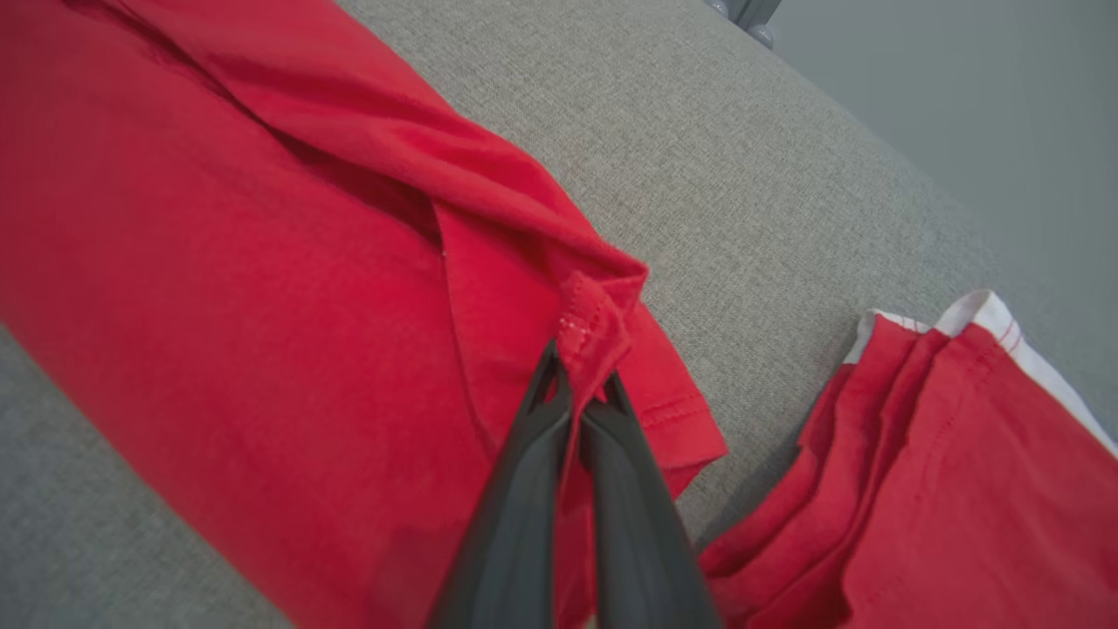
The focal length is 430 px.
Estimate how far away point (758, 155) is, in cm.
20.0
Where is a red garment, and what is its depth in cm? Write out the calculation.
Pixel: (300, 263)
Edges: (132, 464), (466, 121)
Size in pixels = √((466 − 132)² + (464 − 121)²) = 479 px
Real size ≈ 13.2 cm
Distance from the camera = focal length × real size / size in pixels = 430 × 13.2 / 479 = 11.8 cm
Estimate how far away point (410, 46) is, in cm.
16.9
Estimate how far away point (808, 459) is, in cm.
11.8
